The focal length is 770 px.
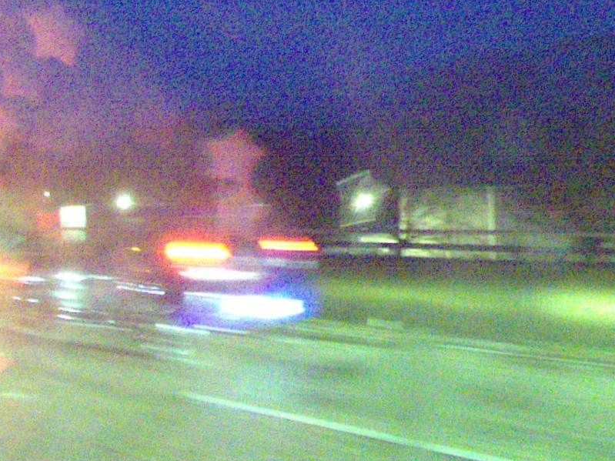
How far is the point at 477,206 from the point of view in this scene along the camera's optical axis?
196 ft

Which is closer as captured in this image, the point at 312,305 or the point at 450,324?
the point at 312,305

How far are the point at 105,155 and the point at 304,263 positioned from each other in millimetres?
68534

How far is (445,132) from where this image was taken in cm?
4418

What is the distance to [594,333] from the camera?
297 inches

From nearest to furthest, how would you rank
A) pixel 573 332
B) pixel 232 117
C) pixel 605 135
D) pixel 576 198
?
pixel 573 332
pixel 576 198
pixel 605 135
pixel 232 117

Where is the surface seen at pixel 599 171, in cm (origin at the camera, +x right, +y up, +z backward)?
(1316, 263, -3503)

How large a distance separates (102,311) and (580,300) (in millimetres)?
4879

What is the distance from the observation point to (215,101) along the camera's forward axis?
187 feet

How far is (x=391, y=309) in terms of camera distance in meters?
9.03

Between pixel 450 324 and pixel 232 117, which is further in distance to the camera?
pixel 232 117

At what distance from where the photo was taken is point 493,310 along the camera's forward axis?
27.1ft

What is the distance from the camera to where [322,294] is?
765cm

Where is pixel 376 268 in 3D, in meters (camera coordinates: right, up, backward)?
(0.82, -0.44, -9.24)

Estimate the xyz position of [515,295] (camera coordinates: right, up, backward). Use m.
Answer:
(2.16, -0.65, -8.10)

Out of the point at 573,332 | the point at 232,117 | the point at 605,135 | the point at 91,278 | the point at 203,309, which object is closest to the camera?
the point at 203,309

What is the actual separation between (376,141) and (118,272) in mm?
36806

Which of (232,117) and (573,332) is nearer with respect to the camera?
(573,332)

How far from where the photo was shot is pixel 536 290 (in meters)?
7.99

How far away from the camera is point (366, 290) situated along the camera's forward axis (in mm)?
9270

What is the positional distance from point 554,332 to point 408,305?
170 cm

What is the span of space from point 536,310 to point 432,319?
114cm

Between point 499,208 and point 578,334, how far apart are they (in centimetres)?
4821
